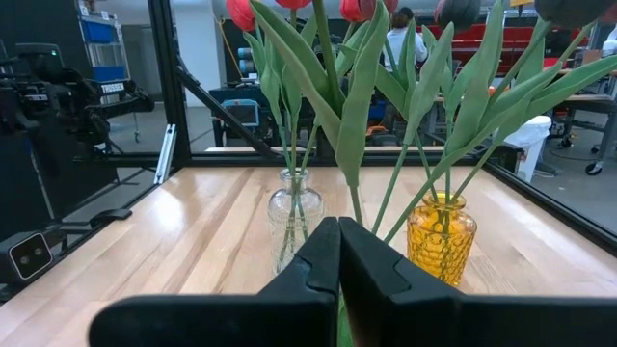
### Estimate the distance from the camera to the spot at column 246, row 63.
8.6 ft, roughly.

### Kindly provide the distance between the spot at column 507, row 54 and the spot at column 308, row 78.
It's about 16.2 ft.

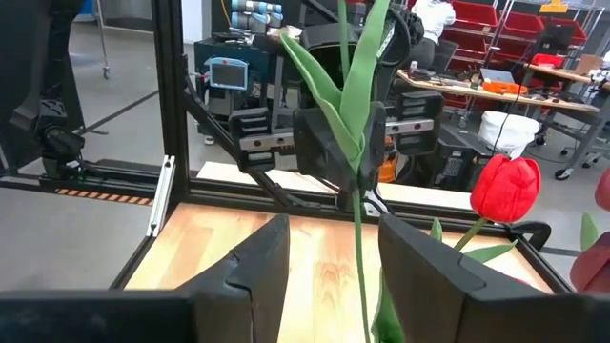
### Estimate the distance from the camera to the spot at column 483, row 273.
0.2 ft, roughly.

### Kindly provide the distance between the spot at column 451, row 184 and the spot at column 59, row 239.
It's about 7.9 ft.

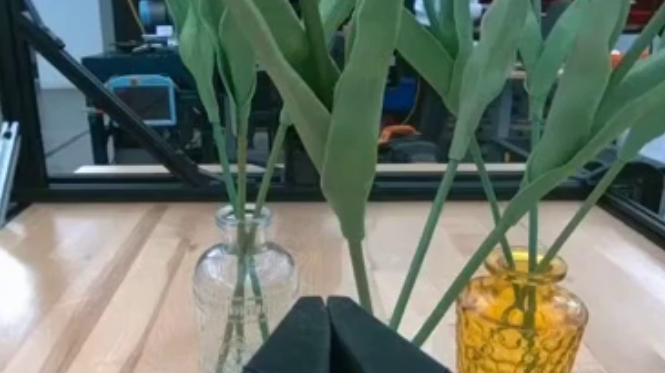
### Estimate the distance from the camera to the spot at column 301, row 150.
2.4 ft, roughly.

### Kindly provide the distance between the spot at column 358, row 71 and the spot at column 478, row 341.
It's about 0.8 ft.

